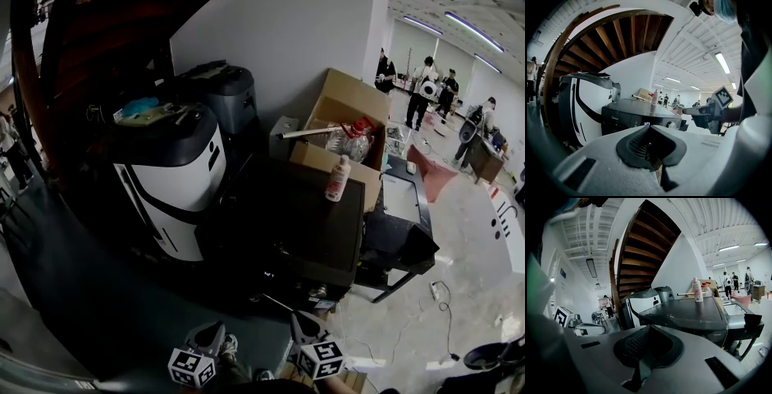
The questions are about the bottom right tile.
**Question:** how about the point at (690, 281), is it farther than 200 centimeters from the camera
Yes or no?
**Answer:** no

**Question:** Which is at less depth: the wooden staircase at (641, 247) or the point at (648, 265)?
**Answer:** The wooden staircase at (641, 247) is the nearer one.

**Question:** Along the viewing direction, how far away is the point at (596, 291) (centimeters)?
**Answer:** The depth is 332.4 centimeters.

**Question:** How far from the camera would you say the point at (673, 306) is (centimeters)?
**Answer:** The depth is 50.8 centimeters.

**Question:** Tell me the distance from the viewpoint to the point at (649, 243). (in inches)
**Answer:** Estimated at 40.6 inches.

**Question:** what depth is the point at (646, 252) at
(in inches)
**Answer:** Looks like 48.5 inches.

